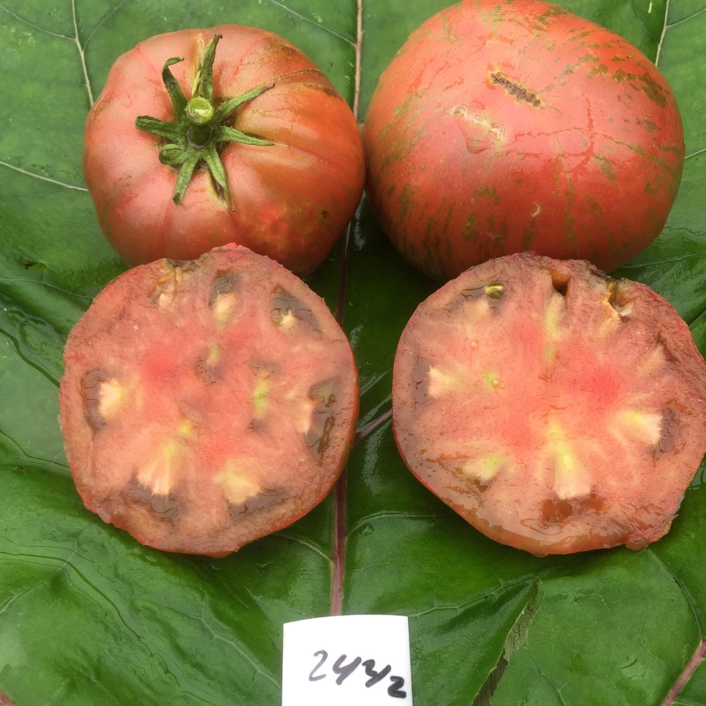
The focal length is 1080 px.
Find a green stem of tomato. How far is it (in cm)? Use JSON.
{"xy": [197, 125], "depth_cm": 27.7}
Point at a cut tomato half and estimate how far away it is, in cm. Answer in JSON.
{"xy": [206, 402], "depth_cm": 29.0}
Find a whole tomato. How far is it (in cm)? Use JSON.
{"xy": [221, 150], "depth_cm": 28.4}
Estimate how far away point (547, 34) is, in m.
0.285
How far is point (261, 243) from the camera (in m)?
0.293
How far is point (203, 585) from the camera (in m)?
0.291
